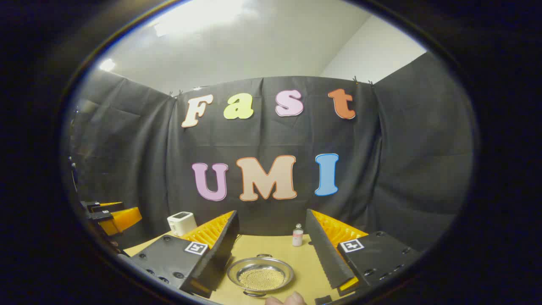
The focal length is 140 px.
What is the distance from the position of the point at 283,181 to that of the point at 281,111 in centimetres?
52.8

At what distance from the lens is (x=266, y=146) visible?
2.746 feet

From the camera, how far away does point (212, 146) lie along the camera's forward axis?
85.2cm

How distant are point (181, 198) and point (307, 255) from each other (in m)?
0.93

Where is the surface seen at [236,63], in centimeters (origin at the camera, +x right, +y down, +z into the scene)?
(-43.3, -130.0, 127.6)

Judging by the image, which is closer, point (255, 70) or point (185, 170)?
point (185, 170)

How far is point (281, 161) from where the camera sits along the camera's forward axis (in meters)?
0.81

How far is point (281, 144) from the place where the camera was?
2.737 ft

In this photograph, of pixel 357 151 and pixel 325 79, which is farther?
pixel 325 79

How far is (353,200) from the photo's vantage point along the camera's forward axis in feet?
2.46

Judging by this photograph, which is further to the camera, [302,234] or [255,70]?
[255,70]

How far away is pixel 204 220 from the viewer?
79.9 cm

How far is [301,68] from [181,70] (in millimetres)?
1517

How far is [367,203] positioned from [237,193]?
0.92 meters

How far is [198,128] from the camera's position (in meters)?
0.87

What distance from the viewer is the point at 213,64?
1.19 metres

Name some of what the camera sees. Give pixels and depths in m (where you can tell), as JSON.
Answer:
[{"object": "small bottle", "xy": [297, 236], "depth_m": 0.627}, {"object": "wooden table", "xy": [307, 271]}, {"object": "shallow silver pot", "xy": [260, 273]}]

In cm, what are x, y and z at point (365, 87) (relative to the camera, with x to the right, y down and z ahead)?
(83.5, -68.8, 84.5)
